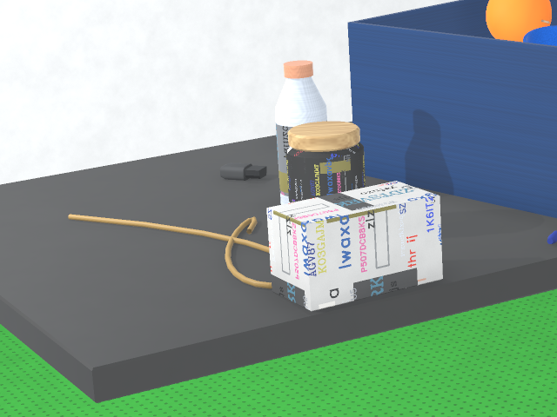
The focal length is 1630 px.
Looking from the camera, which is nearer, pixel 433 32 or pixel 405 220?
pixel 405 220

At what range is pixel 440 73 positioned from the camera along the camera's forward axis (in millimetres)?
1676

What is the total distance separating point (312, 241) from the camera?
1.359 m

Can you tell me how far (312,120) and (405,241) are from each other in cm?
28.5

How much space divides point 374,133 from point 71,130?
252.1 cm

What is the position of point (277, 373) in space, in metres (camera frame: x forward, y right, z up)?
(3.248, -0.003, -0.331)

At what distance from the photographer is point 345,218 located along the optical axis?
1370 millimetres

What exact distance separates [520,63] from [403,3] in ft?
10.062

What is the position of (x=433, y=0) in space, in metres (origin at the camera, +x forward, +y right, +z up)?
(4.669, 0.445, 0.597)

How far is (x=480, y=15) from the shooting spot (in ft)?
6.215

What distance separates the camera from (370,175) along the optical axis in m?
1.796

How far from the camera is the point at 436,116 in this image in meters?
1.695

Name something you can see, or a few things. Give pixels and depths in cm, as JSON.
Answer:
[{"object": "plug", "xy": [242, 171], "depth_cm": 180.8}]

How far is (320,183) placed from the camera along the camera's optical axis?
154.1 centimetres

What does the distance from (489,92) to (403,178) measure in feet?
0.558

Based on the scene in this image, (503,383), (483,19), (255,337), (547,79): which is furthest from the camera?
(503,383)

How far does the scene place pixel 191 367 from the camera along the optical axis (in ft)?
4.318

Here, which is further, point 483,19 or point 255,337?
point 483,19
